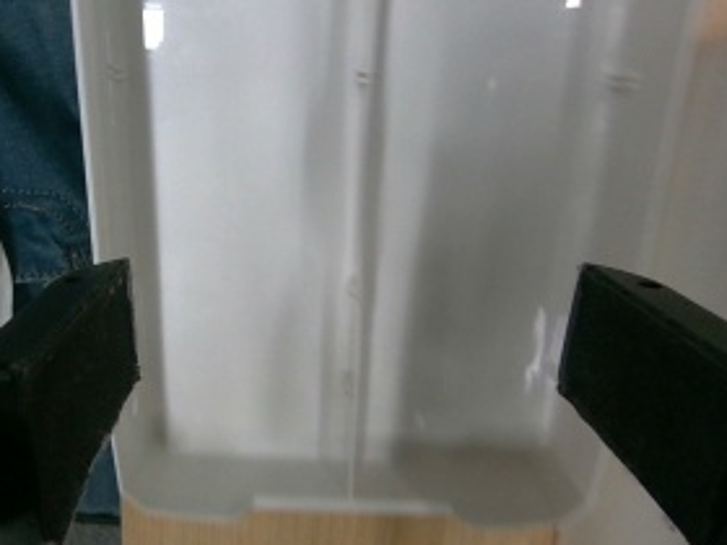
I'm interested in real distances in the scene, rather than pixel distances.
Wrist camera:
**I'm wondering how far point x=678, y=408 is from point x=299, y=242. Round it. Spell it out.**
Fourteen centimetres.

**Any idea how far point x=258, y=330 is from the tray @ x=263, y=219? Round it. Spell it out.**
Four centimetres.

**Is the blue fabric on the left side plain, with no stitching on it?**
No, the blue fabric has visible lines of stitching.

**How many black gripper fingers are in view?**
Two.

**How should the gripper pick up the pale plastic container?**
Pinch one of its thin rims.

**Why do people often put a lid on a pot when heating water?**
A lid keeps the heat in, so the water boils faster.

